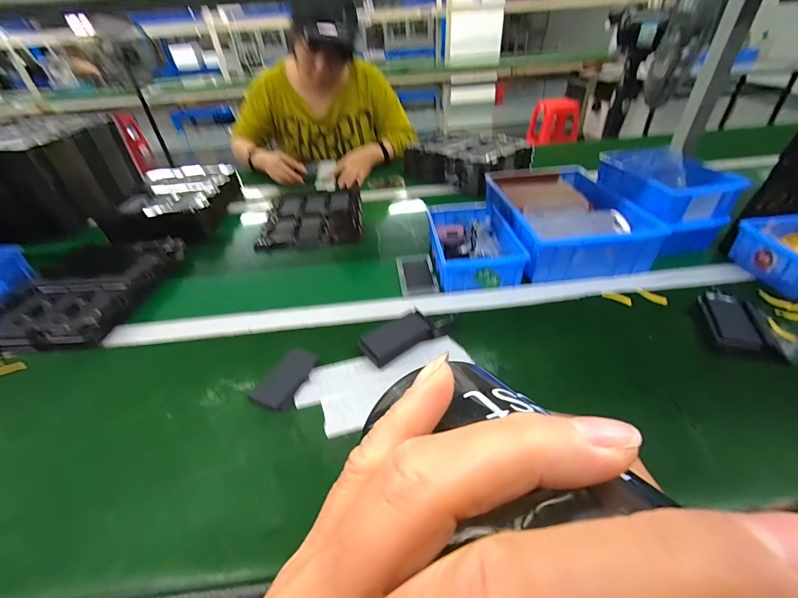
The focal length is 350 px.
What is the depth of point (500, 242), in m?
0.595
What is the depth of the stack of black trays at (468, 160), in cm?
100.7
